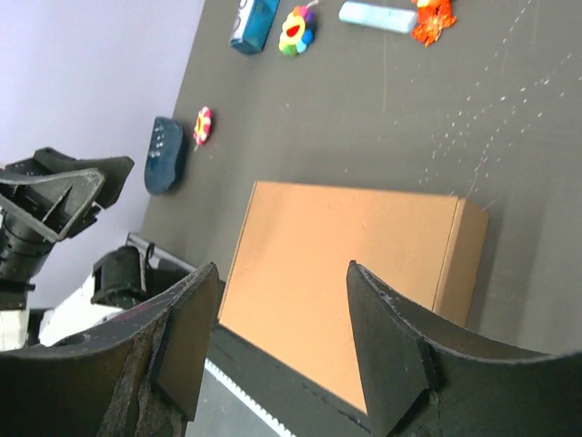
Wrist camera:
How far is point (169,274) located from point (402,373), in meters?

0.58

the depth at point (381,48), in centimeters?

43

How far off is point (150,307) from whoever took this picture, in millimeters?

97

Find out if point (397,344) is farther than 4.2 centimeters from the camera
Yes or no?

Yes.

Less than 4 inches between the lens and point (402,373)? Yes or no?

Yes.

